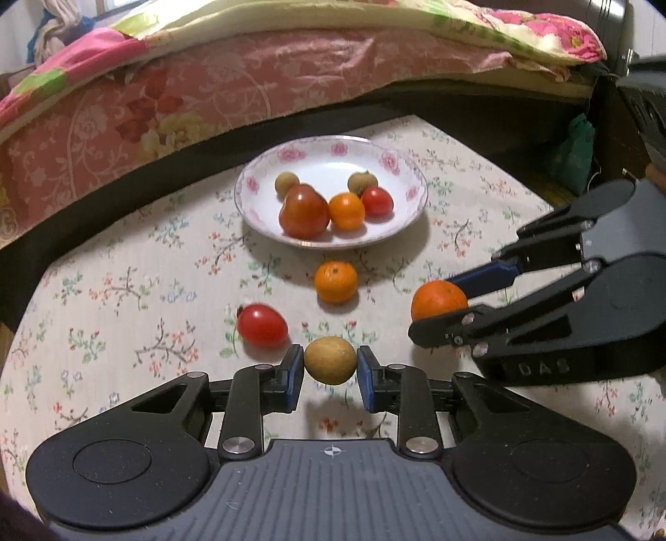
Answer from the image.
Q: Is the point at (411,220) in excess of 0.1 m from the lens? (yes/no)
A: Yes
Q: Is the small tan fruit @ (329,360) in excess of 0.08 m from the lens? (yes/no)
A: Yes
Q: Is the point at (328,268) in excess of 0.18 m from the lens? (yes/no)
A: Yes
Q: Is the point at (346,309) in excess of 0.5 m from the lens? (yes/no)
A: No
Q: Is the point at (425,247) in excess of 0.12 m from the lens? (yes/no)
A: Yes
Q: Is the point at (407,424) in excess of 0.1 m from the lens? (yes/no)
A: No
